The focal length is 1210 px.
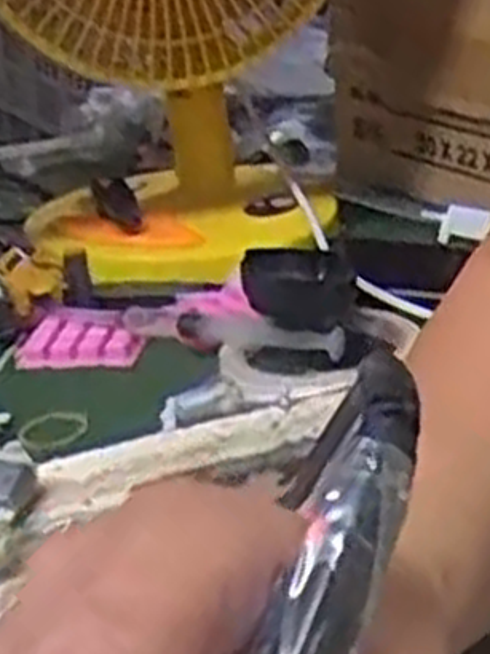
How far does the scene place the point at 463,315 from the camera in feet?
1.314

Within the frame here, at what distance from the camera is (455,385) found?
377mm

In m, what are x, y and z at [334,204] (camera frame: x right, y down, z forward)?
(0.058, -0.078, 0.773)

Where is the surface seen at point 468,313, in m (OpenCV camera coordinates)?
(0.075, -0.005, 0.401)

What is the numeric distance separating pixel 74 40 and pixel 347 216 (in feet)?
0.695

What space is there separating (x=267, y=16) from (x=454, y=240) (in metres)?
0.177

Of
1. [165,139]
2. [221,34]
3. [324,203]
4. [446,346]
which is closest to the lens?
[446,346]

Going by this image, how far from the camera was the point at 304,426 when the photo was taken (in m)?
0.501

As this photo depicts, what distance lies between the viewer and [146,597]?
0.167m

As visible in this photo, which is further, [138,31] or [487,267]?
[138,31]

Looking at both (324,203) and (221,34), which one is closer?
(221,34)

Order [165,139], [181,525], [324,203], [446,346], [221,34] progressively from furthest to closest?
[165,139] > [324,203] > [221,34] > [446,346] > [181,525]

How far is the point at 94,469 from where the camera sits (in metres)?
0.484

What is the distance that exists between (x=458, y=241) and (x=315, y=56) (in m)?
0.267

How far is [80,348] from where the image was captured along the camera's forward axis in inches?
24.12

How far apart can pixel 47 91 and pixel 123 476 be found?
1.409 metres

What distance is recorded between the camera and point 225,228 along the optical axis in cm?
72.4

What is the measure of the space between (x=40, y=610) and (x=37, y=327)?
0.443 metres

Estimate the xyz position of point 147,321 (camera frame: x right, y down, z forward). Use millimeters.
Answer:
(-49, -3, 626)

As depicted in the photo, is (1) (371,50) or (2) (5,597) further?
(1) (371,50)

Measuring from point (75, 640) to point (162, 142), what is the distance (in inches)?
31.30

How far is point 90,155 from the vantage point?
0.978m

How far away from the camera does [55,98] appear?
1811mm
